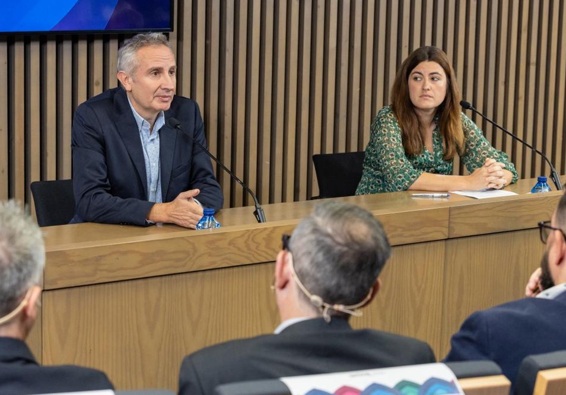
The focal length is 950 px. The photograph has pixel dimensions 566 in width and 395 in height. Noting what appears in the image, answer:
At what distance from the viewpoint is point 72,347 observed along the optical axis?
260cm

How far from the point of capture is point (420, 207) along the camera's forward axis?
3.33 meters

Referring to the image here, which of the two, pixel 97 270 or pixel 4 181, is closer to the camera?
pixel 97 270

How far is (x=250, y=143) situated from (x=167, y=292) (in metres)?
2.62

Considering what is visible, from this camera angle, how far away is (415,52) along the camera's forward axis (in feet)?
14.3

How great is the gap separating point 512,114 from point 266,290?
376 cm

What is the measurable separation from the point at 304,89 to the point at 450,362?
347 cm

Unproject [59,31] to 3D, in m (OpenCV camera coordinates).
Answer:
(-1.06, -0.79, 4.51)

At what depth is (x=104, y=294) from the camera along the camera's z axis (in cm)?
264

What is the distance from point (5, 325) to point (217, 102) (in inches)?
142

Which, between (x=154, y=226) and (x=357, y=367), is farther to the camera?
(x=154, y=226)

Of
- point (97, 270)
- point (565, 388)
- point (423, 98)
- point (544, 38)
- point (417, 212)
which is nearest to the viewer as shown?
point (565, 388)

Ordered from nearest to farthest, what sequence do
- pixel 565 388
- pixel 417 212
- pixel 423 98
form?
1. pixel 565 388
2. pixel 417 212
3. pixel 423 98

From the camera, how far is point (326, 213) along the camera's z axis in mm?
1817

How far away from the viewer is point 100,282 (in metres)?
2.64

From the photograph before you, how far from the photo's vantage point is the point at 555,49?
20.8 feet

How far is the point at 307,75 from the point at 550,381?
3902 mm

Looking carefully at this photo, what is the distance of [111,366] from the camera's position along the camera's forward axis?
105 inches

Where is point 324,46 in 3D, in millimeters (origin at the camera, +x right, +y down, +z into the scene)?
(238, -871, 5464)

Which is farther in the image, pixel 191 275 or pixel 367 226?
pixel 191 275

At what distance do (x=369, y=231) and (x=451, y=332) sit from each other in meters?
1.69

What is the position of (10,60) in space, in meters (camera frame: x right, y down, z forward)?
(-1.30, -0.65, 4.53)

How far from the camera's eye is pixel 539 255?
3.58 metres
